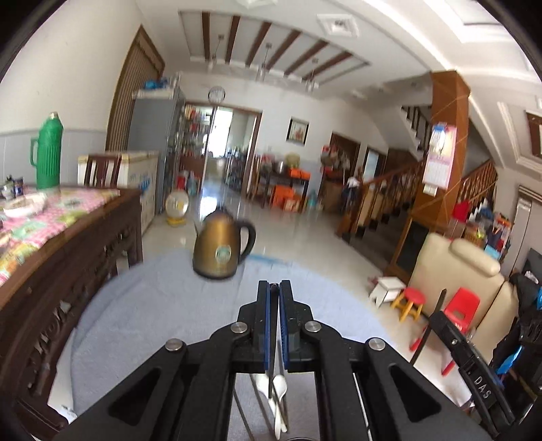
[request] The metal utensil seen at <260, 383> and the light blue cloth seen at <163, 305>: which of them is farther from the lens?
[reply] light blue cloth
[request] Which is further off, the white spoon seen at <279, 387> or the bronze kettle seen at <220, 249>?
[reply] bronze kettle
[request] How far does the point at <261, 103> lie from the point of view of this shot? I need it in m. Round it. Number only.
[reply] 4.0
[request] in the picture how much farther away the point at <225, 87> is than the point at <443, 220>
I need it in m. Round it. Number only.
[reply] 2.0
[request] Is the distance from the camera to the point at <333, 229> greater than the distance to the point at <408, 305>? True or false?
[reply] true
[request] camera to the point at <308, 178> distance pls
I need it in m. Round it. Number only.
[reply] 4.2
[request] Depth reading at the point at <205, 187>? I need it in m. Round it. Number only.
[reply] 4.5
